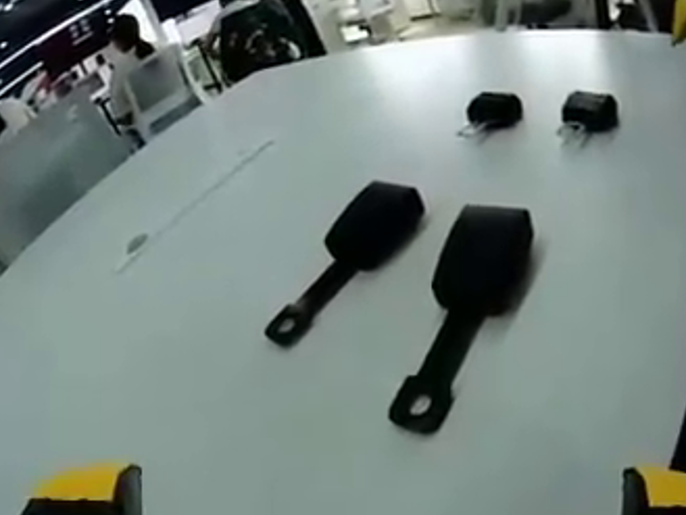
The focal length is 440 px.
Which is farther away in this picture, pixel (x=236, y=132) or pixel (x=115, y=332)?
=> pixel (x=236, y=132)
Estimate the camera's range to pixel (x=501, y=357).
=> 228 mm
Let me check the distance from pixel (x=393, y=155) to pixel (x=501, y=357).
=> 274 mm
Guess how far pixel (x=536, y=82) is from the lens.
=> 469 mm
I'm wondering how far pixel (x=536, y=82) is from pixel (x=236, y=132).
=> 476 mm
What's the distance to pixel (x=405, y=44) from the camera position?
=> 781 mm
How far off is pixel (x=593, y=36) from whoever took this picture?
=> 542 mm
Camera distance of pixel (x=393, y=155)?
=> 447 mm
